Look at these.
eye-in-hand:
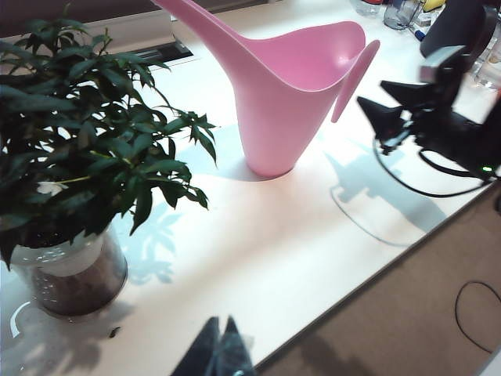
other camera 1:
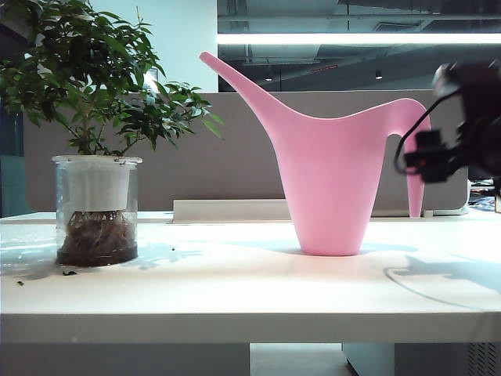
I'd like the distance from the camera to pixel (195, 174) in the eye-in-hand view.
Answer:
It's 569 mm away.
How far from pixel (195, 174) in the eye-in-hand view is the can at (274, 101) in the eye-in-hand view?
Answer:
approx 197 mm
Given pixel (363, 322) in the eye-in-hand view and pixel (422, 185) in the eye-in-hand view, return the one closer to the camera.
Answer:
It looks like pixel (422, 185) in the eye-in-hand view is nearer.
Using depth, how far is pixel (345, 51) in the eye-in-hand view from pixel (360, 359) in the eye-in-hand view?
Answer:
Just about 1022 mm.
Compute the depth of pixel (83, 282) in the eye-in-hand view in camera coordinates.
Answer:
I'd say 369 mm.
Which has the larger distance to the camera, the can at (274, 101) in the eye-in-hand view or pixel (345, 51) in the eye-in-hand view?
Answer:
Pixel (345, 51) in the eye-in-hand view is more distant.
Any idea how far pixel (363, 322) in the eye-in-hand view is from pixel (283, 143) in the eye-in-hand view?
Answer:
I'd say 973 mm.
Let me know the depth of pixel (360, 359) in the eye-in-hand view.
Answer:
The camera is 1169 mm from pixel (360, 359) in the eye-in-hand view.
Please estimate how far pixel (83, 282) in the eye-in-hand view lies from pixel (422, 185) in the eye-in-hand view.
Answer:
The distance is about 538 mm.
